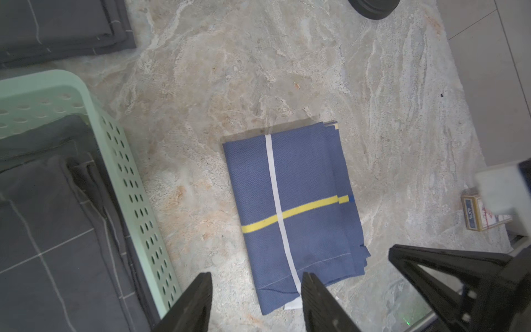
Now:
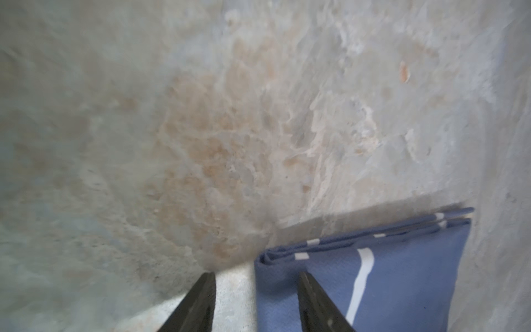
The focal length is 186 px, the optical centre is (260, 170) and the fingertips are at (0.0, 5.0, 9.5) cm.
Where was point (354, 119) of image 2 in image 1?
[278, 104]
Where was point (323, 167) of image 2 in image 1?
[268, 123]
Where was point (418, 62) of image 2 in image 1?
[302, 81]
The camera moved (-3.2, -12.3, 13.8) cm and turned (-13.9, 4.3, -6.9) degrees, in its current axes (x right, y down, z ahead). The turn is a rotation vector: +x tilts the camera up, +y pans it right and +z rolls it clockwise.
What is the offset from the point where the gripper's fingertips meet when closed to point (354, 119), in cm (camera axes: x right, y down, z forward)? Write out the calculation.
Match in image 1: (278, 104)
Lens distortion: small
Without the rotation = (278, 104) rotated by (13.9, -4.3, 6.9) degrees = (277, 50)
Parallax in x = 277 - 354 = -77 px
Pixels from centre = 277 - 260 = 17 px
Depth = (focal length * move right - pixels from centre * move ahead) / parallax = (186 * (-3.2) - 17 * 13.8) / (-77) = (-595.2 - 234.6) / (-77) = -829.8 / (-77) = 10.8 cm
Right of the camera ≈ 5.4 cm
Down from the camera ≈ -2.8 cm
From the fingertips = (right, down, depth) - fingertips = (5.4, -2.8, 10.8) - (0.0, 5.0, 9.5) = (5.4, -7.8, 1.3) cm
Between the fingers? no
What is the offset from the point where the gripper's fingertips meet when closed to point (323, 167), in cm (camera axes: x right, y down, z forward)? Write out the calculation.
Match in image 1: (268, 123)
Lens distortion: small, but non-square pixels can throw off triangulation
Depth ≈ 10.4 cm
Right of the camera = (x - centre x) * depth / focal length = (323 - 260) * 10.4 / 186 = 3.5 cm
Down from the camera = (y - centre y) * depth / focal length = (167 - 170) * 10.4 / 186 = -0.2 cm
From the fingertips = (right, down, depth) - fingertips = (3.5, -0.2, 10.4) - (0.0, 5.0, 9.5) = (3.5, -5.2, 0.9) cm
Between the fingers? no
